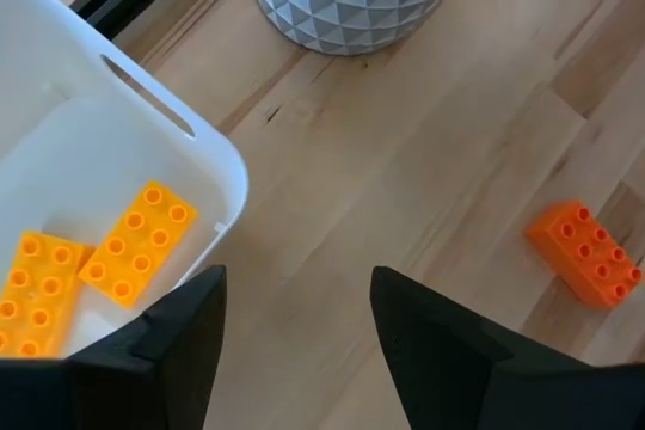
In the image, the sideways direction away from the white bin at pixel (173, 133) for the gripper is right.
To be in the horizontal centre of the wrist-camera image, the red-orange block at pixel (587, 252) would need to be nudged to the left.
